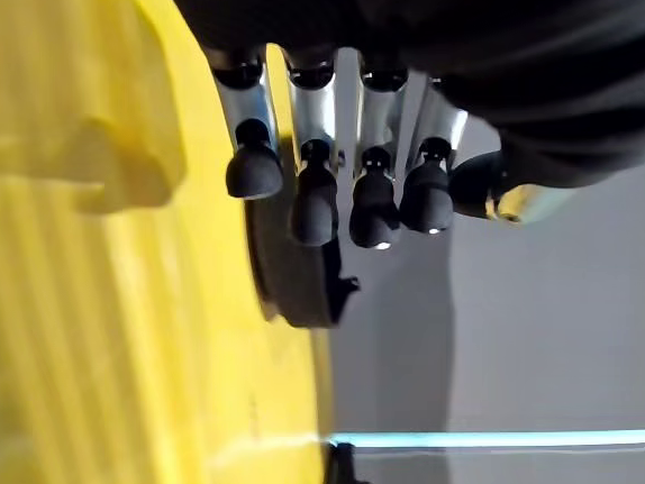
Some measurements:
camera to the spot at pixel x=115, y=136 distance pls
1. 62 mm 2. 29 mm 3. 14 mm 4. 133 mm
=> 4
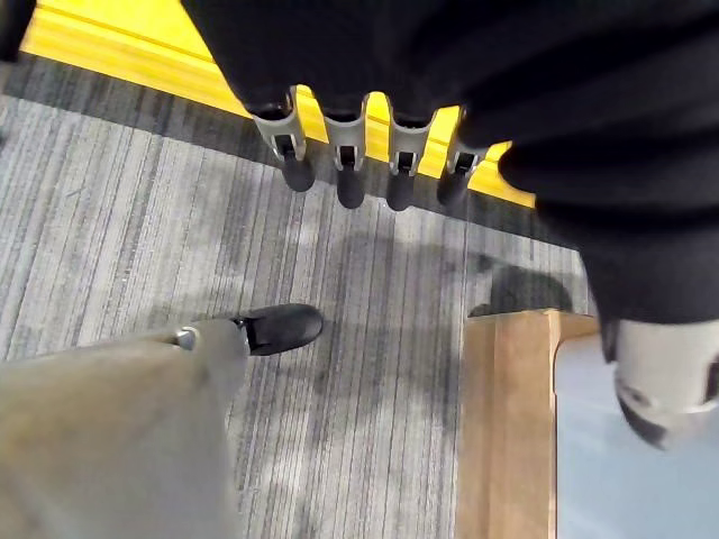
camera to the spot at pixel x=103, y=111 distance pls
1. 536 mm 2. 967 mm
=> 1
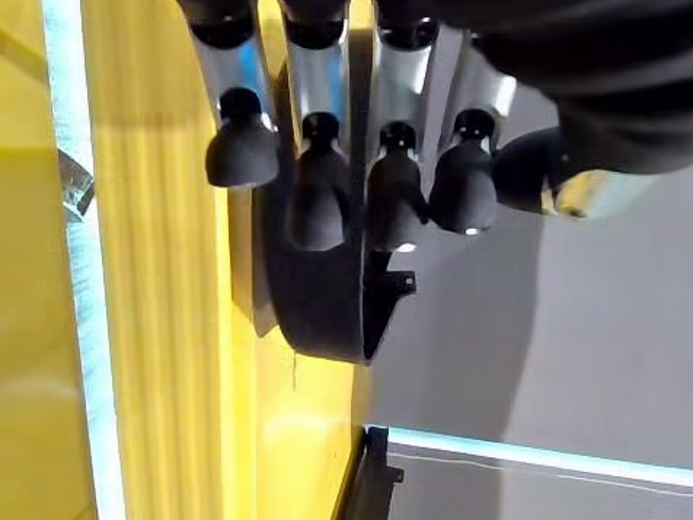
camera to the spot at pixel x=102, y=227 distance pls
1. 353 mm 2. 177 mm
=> 2
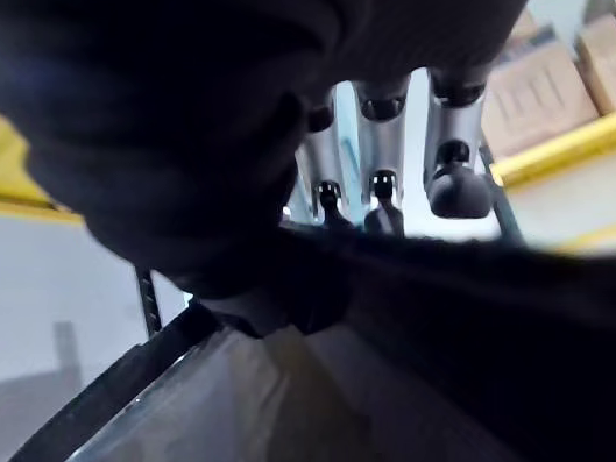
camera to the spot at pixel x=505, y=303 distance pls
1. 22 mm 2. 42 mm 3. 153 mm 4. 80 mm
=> 4
